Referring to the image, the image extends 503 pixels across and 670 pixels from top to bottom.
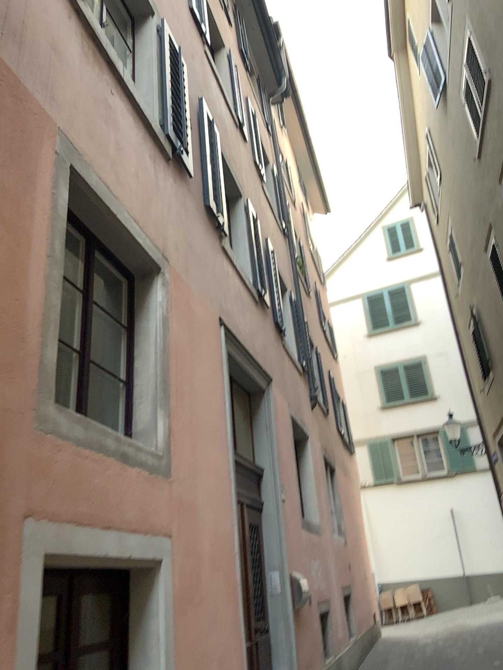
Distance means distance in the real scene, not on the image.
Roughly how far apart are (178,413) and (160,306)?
71 cm

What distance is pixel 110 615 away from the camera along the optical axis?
2699 mm

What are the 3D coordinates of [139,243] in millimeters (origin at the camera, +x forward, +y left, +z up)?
(3469, 701, 554)

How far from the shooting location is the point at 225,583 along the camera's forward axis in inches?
149

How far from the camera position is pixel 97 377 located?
3576 mm

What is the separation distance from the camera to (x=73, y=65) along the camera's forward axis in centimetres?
300

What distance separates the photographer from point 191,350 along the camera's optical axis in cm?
400

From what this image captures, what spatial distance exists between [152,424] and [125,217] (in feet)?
3.97

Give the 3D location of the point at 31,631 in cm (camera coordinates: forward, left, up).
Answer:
(191, 75, -101)

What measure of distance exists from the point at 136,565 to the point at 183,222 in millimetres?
2644

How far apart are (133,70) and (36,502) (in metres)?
3.66

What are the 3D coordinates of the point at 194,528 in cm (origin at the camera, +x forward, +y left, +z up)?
(346, 36, -120)

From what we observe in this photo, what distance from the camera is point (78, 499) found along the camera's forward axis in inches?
91.0

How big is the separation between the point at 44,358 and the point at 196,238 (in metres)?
2.63

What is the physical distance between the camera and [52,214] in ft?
8.23

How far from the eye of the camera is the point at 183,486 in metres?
3.44

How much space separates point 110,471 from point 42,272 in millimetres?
949

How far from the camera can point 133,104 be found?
385 centimetres
